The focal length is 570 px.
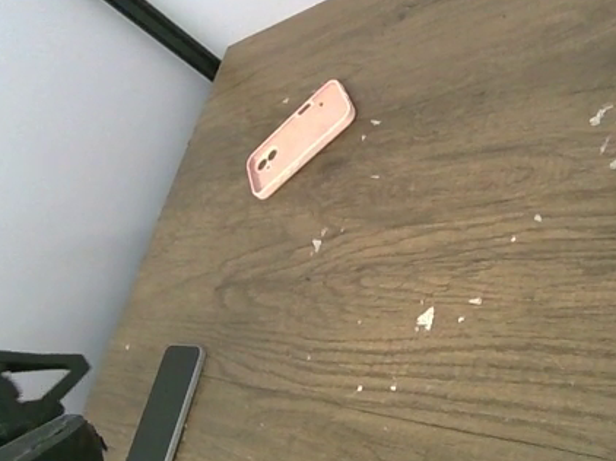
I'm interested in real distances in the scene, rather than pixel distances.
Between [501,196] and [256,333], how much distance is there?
273mm

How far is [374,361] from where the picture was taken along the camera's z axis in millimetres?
448

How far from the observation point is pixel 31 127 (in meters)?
0.794

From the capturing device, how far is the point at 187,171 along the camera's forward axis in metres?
0.839

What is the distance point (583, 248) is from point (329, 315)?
0.741 feet

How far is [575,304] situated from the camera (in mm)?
351

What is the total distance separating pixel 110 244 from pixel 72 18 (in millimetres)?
326

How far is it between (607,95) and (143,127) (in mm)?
692

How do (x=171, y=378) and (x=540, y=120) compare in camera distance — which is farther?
(x=171, y=378)

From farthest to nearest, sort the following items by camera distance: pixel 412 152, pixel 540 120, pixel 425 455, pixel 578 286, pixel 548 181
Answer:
pixel 412 152
pixel 540 120
pixel 548 181
pixel 425 455
pixel 578 286

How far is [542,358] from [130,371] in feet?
1.678

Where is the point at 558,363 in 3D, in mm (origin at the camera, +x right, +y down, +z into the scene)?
(158, 84, 343)

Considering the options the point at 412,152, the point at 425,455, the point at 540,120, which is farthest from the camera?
the point at 412,152

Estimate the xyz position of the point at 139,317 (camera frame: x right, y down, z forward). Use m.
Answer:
(-0.215, 0.112, 0.748)

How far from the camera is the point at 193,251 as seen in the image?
72.2cm

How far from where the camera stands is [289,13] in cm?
83.4

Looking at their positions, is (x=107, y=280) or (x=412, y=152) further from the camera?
(x=107, y=280)

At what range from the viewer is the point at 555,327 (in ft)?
1.163

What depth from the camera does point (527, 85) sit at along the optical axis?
0.462 metres

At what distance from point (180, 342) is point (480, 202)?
15.00 inches

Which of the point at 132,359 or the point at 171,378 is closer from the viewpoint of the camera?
the point at 171,378

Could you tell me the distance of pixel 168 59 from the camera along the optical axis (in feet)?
3.108

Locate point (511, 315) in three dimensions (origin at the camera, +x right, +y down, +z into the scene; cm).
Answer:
(14.1, 5.9, 38.1)
